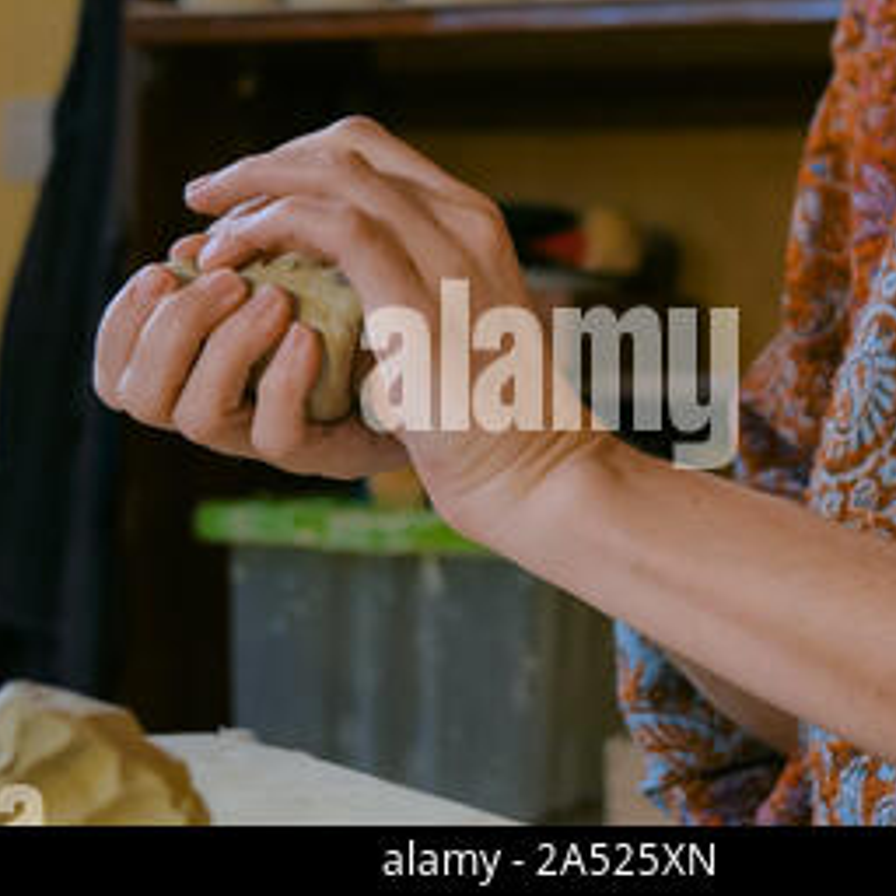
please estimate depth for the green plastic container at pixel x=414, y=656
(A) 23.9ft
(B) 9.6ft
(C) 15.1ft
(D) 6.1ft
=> B
